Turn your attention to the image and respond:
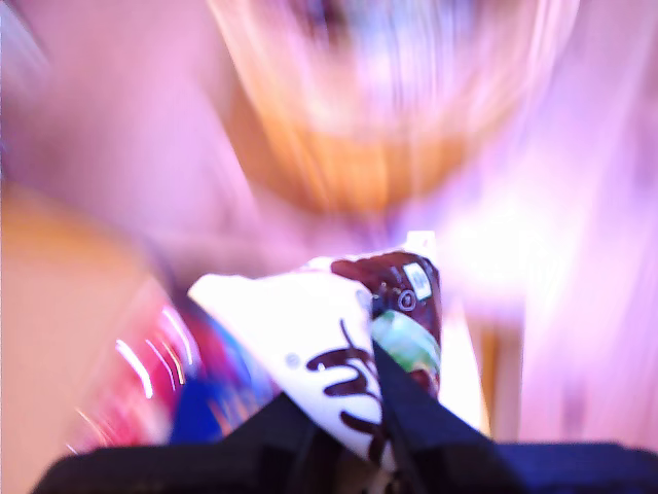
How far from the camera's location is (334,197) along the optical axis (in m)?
0.306

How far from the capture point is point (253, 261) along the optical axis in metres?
0.307

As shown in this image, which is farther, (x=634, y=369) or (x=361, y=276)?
(x=634, y=369)

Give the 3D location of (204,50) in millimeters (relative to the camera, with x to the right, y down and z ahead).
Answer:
(-93, -142, 329)

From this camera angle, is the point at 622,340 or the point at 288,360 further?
the point at 622,340

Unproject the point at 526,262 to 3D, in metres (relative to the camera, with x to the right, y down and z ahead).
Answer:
(0.117, 0.006, 0.286)

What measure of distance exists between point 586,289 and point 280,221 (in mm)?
194

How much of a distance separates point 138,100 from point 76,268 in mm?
142

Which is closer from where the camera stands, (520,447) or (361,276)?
(520,447)

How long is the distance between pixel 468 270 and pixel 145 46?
27.3 cm

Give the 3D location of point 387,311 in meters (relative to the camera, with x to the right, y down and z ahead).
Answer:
(0.013, 0.015, 0.122)

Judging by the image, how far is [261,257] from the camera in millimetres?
306

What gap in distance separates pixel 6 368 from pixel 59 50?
0.760 ft

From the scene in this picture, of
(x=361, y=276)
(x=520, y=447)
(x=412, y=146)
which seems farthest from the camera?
(x=412, y=146)

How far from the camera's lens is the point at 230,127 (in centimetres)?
32.0

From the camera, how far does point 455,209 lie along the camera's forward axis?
0.296 m

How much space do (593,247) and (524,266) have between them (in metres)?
0.042

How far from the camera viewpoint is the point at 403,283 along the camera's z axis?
0.130 m

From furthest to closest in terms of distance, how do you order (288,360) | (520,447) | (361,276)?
1. (361,276)
2. (288,360)
3. (520,447)

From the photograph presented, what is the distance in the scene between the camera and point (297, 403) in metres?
0.091

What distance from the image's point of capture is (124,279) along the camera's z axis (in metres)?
0.245

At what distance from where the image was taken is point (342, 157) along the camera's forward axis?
0.296 m

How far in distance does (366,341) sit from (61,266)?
8.51 inches
